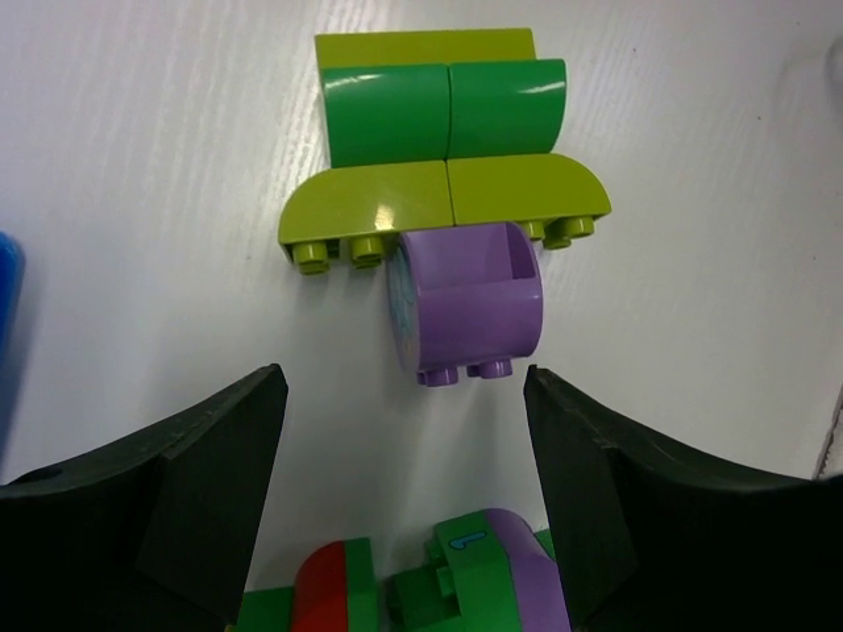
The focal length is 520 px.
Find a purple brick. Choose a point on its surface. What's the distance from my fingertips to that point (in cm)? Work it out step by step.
Where the fingertips would meet: pixel (403, 380), depth ~ 14.9 cm
Purple brick: pixel (468, 306), depth ~ 13.1 cm
Ahead = object depth - fingertip depth = 13.1 - 14.9 = -1.8 cm
Right of the fingertips ~ 1.7 cm
Down from the fingertips ~ -2.1 cm
Distance = sqrt(ahead**2 + right**2 + down**2) = sqrt((-1.8)**2 + 1.7**2 + (-2.1)**2) = 3.2 cm
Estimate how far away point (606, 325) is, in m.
0.199
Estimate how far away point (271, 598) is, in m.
0.182
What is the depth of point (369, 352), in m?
0.183
